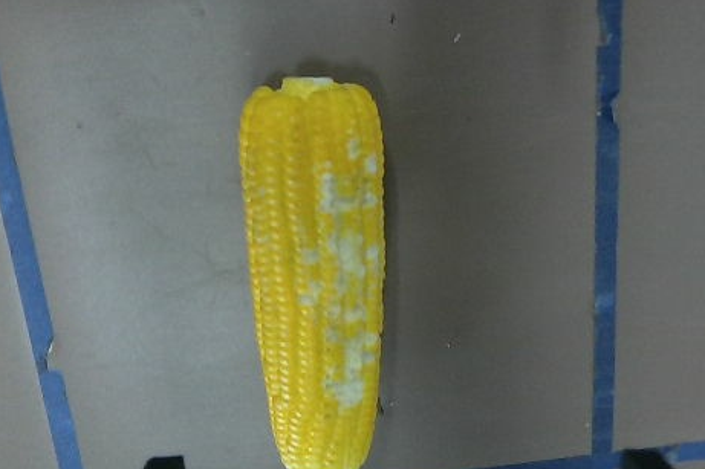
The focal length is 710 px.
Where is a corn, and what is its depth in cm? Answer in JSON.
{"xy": [309, 136], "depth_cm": 23.5}
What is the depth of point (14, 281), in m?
0.286
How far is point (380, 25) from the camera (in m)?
0.268
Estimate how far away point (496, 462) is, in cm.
32.9
